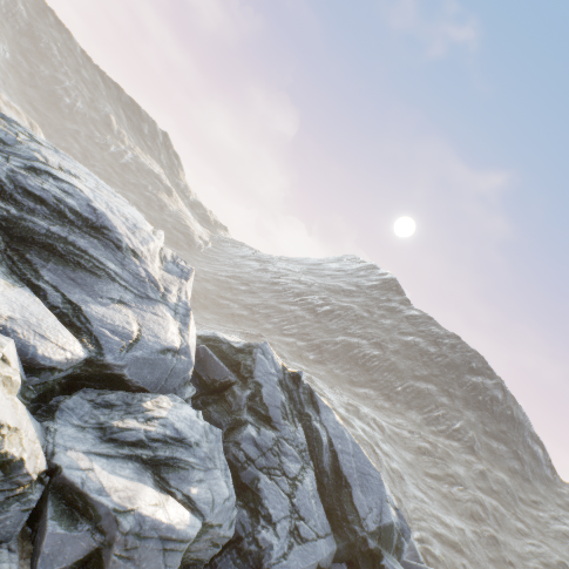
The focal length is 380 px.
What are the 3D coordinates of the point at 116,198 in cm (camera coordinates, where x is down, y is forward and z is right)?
(-449, 1974, -896)

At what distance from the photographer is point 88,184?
61.1 ft

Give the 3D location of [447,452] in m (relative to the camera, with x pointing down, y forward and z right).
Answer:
(31.06, 69.29, 29.79)

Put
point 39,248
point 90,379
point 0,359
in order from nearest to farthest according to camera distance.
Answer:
point 0,359 → point 90,379 → point 39,248

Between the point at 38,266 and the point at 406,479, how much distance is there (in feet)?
176

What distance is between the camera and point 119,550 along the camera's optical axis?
8822 millimetres

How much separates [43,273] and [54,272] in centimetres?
47

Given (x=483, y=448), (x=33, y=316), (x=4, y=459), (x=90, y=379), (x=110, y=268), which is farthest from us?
(x=483, y=448)

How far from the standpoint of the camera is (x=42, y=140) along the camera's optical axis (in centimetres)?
2054

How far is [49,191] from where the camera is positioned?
578 inches

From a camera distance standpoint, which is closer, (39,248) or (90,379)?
(90,379)

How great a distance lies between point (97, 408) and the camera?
1208 cm

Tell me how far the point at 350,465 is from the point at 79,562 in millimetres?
14344

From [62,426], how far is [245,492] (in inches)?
312

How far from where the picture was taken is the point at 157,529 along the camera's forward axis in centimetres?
951

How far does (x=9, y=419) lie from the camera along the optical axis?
7.55m

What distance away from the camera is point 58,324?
11.2 metres

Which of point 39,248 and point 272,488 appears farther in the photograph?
point 272,488

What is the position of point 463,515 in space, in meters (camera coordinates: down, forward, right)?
(32.70, 52.76, 25.13)

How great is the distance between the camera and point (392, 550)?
65.3 ft

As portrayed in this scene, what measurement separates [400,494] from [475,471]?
3456 cm

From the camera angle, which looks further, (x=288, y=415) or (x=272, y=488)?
(x=288, y=415)

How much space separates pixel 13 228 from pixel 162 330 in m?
6.52
